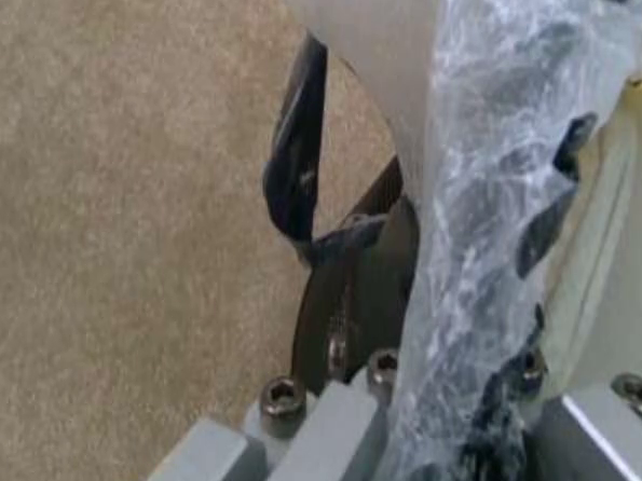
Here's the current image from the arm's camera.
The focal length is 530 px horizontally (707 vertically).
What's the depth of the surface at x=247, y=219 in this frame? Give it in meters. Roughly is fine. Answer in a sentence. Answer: I'd say 0.44 metres.
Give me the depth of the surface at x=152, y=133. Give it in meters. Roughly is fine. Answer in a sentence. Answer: I'd say 0.45 metres.
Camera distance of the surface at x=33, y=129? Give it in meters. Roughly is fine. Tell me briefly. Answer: Looks like 0.42 metres.
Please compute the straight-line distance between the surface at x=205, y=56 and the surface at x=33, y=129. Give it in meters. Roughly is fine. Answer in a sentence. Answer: I'd say 0.14 metres.
